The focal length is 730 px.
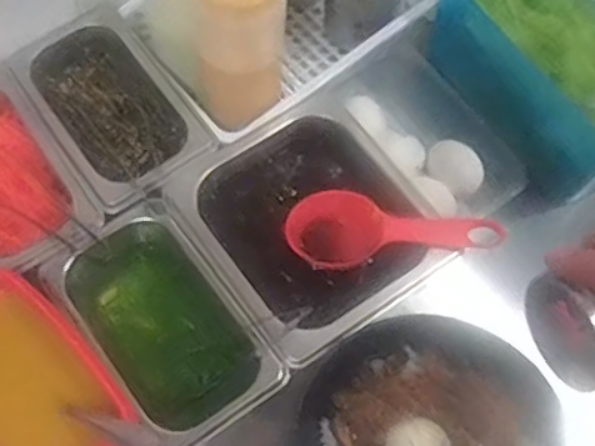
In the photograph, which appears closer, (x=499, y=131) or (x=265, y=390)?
(x=265, y=390)

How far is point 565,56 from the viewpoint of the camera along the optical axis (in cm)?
60.3

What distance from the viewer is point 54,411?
0.481 meters

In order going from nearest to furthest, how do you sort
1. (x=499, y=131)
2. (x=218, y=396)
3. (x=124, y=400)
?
(x=124, y=400) < (x=218, y=396) < (x=499, y=131)

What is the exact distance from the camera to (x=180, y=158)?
0.569 meters

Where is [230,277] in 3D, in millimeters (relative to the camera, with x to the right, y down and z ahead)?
(-49, 40, 523)

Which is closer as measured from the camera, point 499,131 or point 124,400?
point 124,400

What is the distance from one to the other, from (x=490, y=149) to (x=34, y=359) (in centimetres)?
40.1

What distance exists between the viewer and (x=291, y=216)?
55.8cm

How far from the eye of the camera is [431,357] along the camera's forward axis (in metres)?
0.518

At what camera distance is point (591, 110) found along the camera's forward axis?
1.903 ft

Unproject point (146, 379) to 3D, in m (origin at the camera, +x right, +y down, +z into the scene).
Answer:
(-0.113, 0.116, 0.528)

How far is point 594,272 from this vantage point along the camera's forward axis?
35.3 cm

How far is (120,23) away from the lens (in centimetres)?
60.9

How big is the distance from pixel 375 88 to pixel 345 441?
333 millimetres

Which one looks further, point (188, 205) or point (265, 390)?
point (188, 205)

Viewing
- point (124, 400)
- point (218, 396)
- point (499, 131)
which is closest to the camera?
point (124, 400)

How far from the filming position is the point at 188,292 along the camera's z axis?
0.552m

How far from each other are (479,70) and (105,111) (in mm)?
310

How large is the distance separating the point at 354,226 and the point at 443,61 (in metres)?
0.185

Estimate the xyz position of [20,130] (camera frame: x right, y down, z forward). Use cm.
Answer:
(-22.2, -7.3, 57.4)

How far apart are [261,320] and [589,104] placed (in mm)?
301

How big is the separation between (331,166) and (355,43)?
0.485 feet
